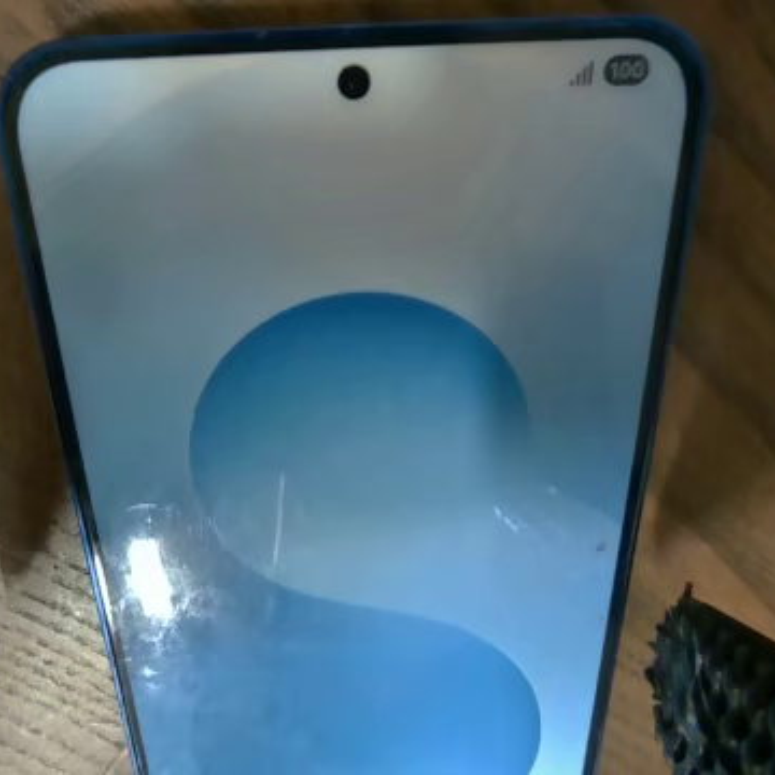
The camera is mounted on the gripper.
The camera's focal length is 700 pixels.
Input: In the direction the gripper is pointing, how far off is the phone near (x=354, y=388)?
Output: 0.9 centimeters.
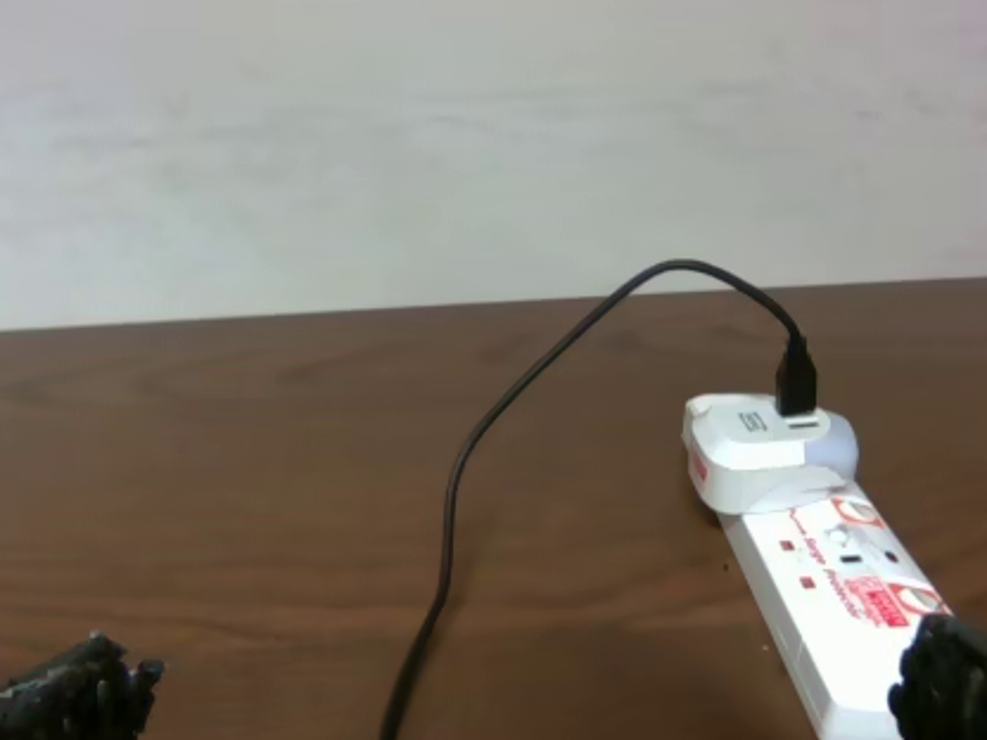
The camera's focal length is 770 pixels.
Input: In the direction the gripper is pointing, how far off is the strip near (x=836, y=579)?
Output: 17.5 centimeters.
